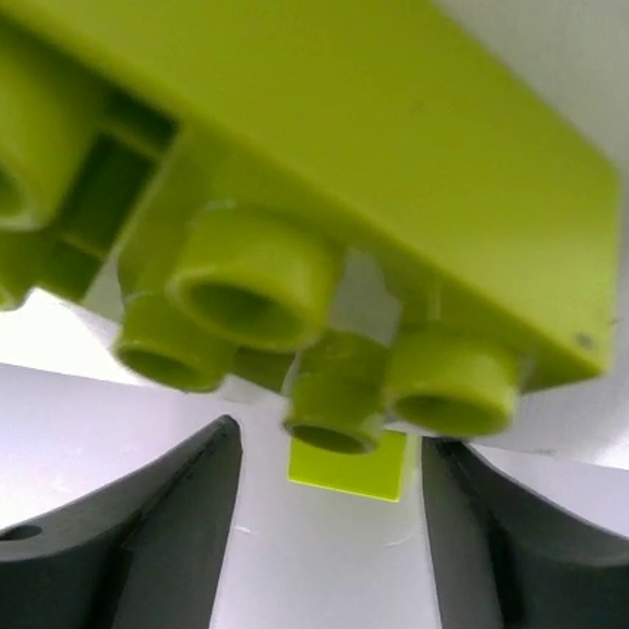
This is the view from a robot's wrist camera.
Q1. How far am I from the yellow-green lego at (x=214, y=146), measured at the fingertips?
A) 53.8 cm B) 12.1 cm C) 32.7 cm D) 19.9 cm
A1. B

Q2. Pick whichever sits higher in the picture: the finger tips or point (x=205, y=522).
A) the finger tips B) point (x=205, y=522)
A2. A

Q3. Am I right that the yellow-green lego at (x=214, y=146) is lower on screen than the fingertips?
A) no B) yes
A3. A

